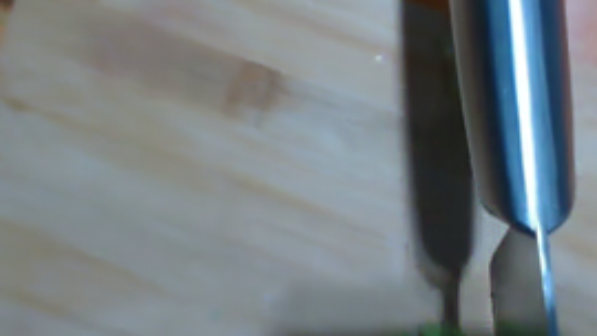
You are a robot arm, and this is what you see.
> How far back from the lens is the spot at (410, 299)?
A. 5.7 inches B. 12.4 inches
B. 12.4 inches
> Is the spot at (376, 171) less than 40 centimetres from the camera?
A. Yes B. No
A. Yes
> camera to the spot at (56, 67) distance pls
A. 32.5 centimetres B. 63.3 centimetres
A. 32.5 centimetres
